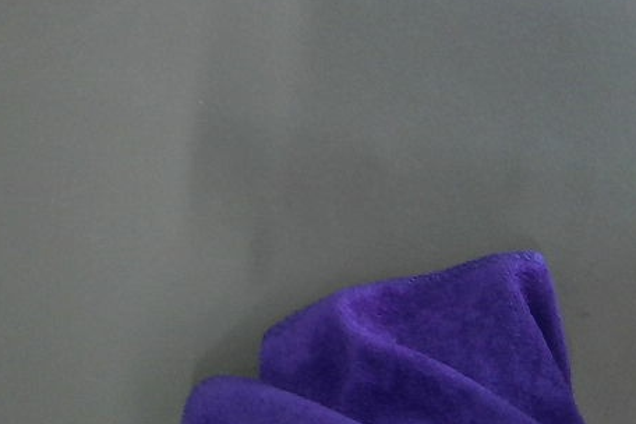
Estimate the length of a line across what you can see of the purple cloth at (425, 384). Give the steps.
Real size ≈ 13.6 cm
Endpoints: (201, 384), (569, 384)
Size in the image = 569 − 201 = 368 px
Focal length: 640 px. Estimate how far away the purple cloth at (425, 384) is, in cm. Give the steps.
Distance = focal length × real size ÷ size in the image = 640 × 13.6 ÷ 368 = 23.7 cm
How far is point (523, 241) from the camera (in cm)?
25.6
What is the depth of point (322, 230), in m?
0.263
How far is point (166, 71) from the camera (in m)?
0.270
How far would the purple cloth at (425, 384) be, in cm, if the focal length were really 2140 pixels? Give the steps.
Distance = focal length × real size ÷ size in the image = 2140 × 13.6 ÷ 368 = 79.1 cm
